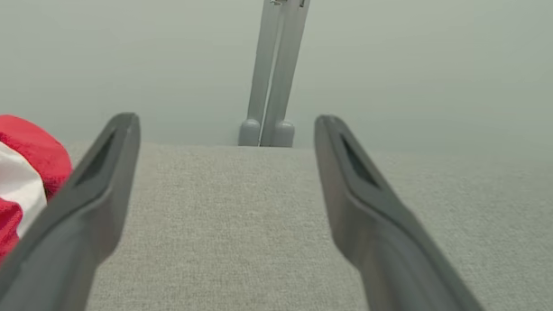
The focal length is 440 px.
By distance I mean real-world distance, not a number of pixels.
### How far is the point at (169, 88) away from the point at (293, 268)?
Approximately 50.1 cm.

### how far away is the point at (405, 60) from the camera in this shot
Approximately 85.4 cm.

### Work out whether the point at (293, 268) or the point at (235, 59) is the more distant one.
The point at (235, 59).

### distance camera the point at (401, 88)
Approximately 88.7 cm.

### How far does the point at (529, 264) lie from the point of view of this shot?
Approximately 44.0 cm.

